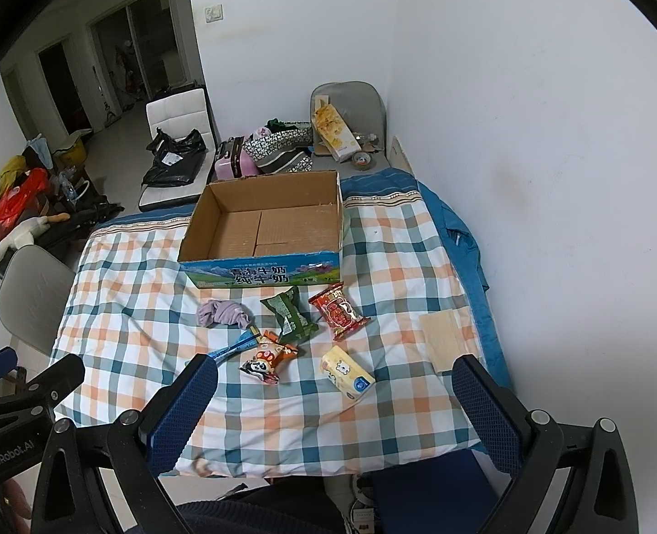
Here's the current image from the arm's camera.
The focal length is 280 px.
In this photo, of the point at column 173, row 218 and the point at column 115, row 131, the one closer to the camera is the point at column 173, row 218.
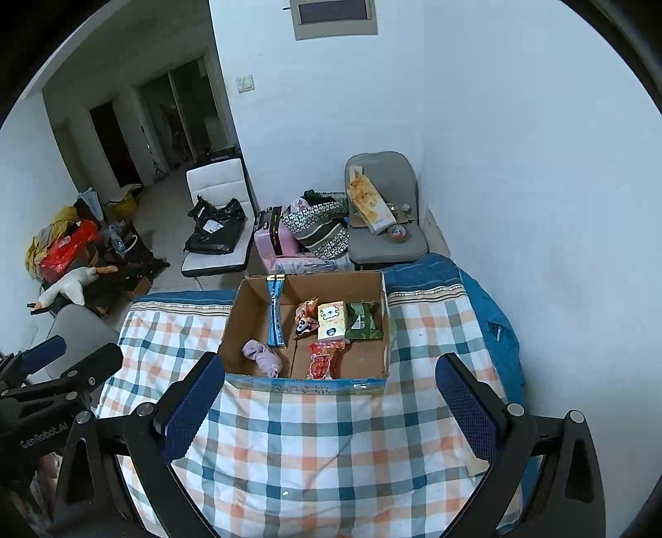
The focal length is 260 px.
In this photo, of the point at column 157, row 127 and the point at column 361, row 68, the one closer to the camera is the point at column 361, row 68.
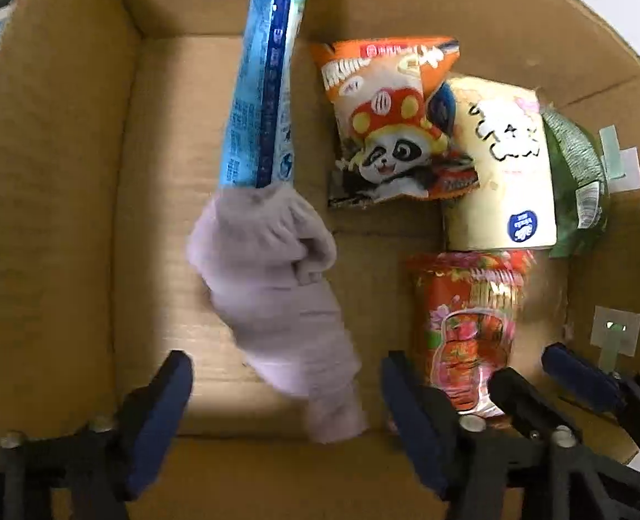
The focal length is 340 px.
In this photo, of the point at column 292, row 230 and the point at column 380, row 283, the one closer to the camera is the point at column 292, row 230.
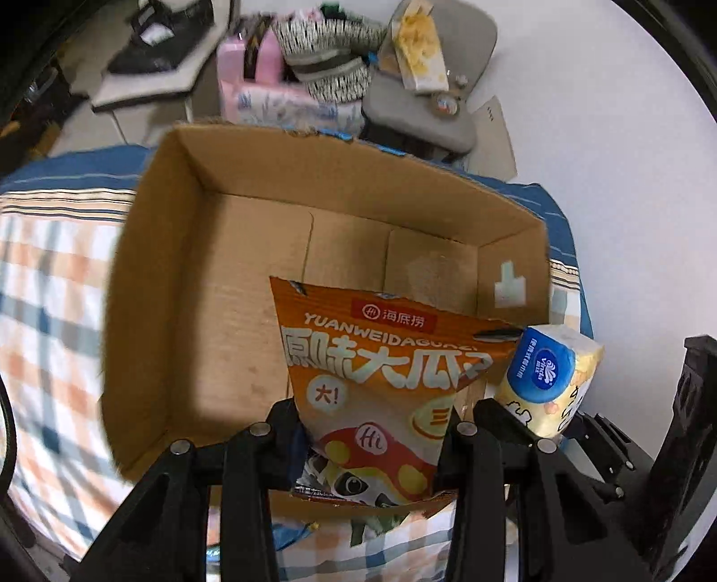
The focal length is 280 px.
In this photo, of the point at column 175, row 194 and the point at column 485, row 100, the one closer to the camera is the point at column 175, row 194.
